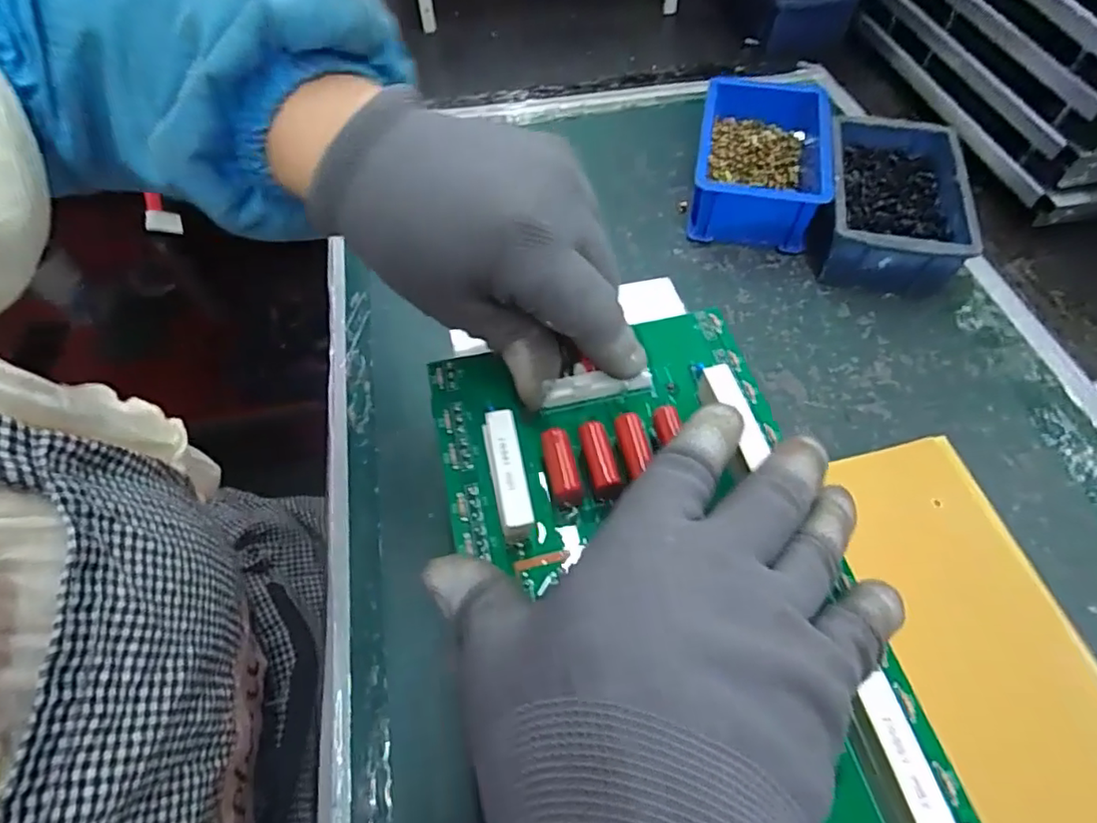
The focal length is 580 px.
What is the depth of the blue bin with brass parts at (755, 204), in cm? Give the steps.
Opposite edges: (762, 82), (762, 246)
Real size ≈ 13.5 cm
Size in pixels = 246 - 82 = 164 px
Distance = focal length * real size / size in pixels = 580 * 13.5 / 164 = 47.7 cm
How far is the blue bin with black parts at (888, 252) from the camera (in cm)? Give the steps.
Opposite edges: (897, 119), (897, 294)
Real size ≈ 13.4 cm
Size in pixels = 294 - 119 = 175 px
Distance = focal length * real size / size in pixels = 580 * 13.4 / 175 = 44.4 cm
